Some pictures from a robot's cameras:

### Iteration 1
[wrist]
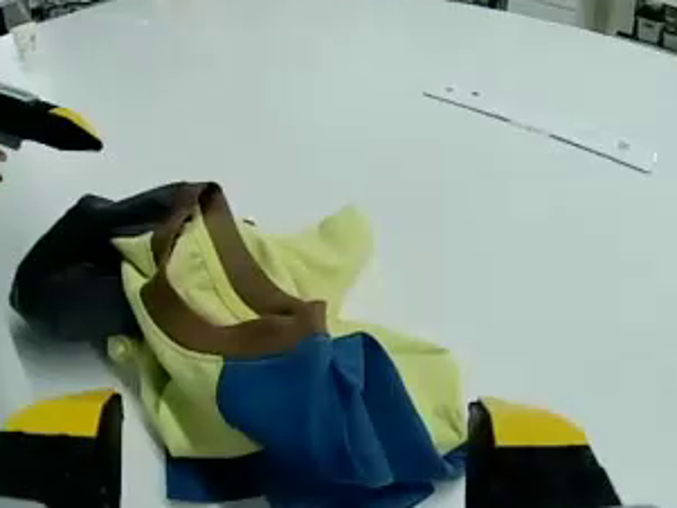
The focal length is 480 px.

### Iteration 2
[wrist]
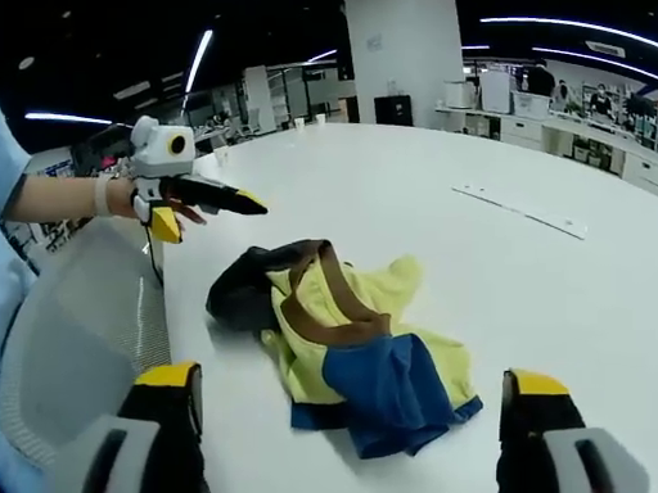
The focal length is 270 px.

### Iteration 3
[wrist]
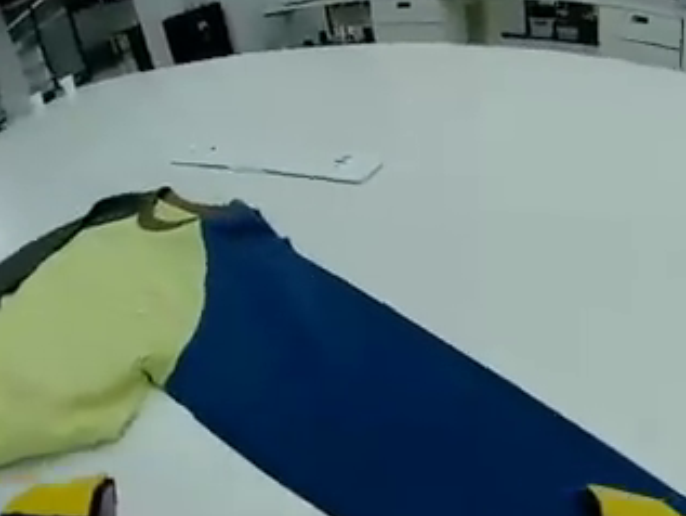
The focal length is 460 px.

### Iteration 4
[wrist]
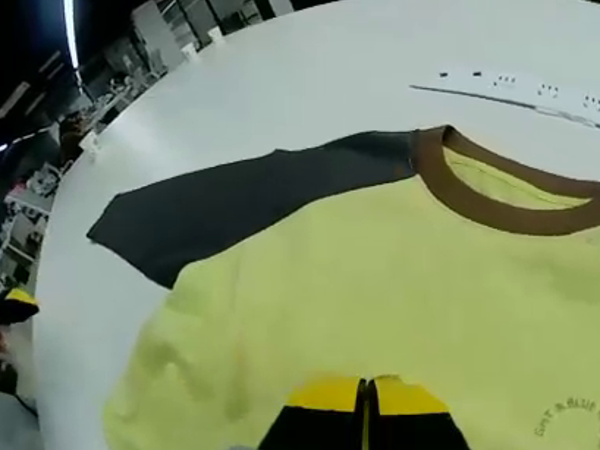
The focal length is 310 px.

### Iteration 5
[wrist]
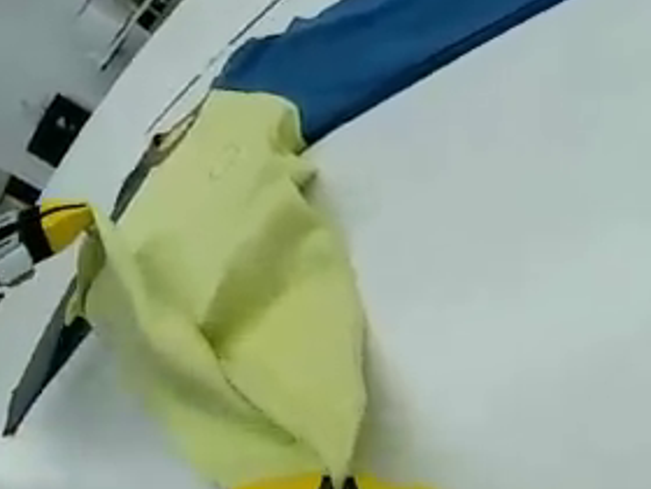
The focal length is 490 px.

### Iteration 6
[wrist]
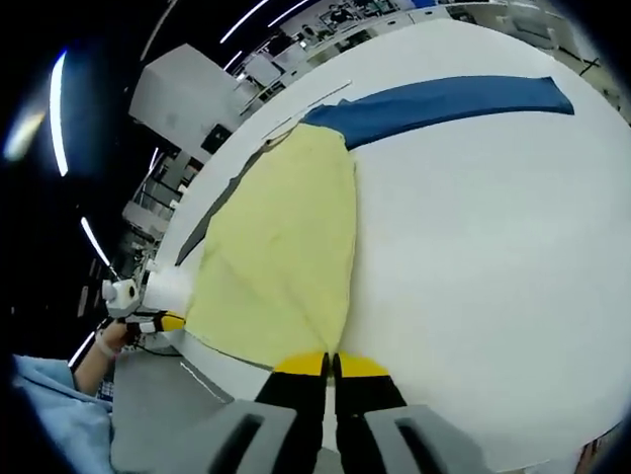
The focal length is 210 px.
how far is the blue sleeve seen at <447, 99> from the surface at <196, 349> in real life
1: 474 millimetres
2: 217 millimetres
1
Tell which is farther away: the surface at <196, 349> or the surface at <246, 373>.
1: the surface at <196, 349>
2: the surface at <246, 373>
1
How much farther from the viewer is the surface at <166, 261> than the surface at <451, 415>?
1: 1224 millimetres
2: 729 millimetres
2
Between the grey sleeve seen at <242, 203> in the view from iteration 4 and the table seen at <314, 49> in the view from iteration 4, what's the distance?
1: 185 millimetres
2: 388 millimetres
2
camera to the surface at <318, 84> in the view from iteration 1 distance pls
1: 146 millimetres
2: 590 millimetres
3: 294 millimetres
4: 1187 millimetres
2
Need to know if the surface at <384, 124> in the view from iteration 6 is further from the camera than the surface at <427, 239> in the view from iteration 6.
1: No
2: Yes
2
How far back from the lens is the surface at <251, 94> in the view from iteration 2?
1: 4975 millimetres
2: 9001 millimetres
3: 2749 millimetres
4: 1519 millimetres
1
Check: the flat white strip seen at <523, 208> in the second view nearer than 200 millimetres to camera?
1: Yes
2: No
2
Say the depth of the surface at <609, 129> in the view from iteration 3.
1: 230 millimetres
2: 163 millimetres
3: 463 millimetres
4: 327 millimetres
3
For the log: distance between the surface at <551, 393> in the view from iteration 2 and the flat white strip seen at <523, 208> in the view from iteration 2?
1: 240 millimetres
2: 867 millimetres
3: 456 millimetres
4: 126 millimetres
3
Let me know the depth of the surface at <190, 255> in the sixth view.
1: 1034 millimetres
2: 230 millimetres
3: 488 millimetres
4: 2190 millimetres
3
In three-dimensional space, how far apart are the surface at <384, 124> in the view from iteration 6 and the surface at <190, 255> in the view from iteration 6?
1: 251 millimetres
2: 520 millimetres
2
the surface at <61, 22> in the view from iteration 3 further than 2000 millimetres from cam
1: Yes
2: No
1
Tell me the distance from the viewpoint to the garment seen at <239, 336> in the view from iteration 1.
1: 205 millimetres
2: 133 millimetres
1
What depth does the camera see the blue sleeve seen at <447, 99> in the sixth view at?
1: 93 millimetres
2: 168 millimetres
2
